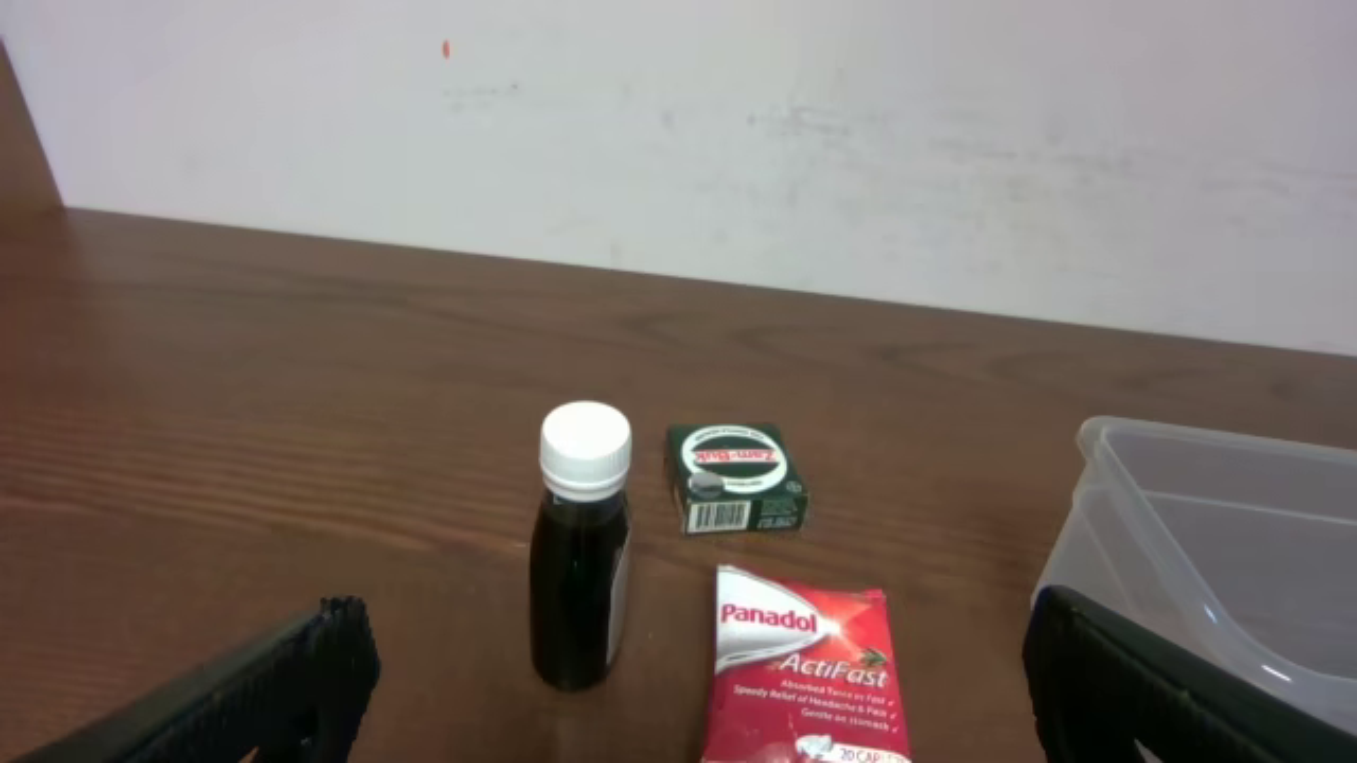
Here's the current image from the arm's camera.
**Question:** How much jaw opening does the bottle require, in cm? Digits only.
**Answer:** 3.3

**Question:** How far back from the lens is the bottle, in cm? Digits only.
**Answer:** 22.8

**Question:** I'd like the distance from the camera to the packet at (802, 708). Answer in cm. Digits only.
**Answer:** 23.3

**Question:** what depth is the container at (1209, 537) at
Answer in cm. Digits only.
**Answer:** 31.2

